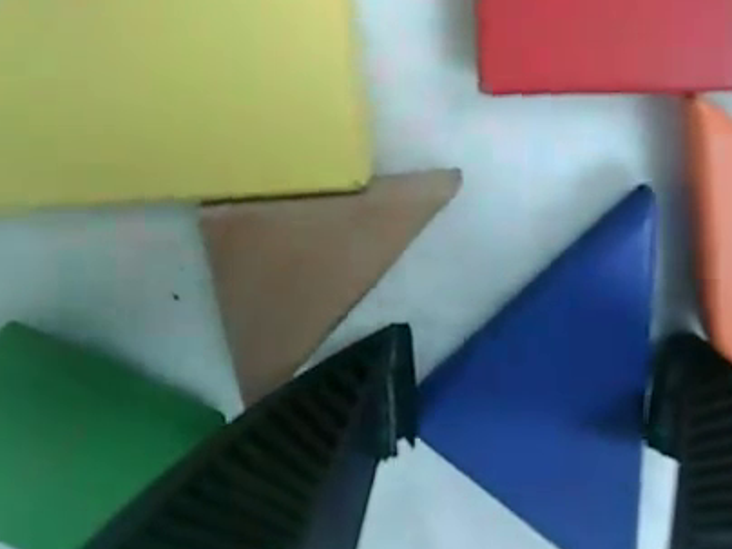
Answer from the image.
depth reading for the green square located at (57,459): 0.130 m.
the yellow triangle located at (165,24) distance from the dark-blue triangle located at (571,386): 0.074 m.
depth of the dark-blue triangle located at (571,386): 0.119 m.
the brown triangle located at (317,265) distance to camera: 0.113 m.
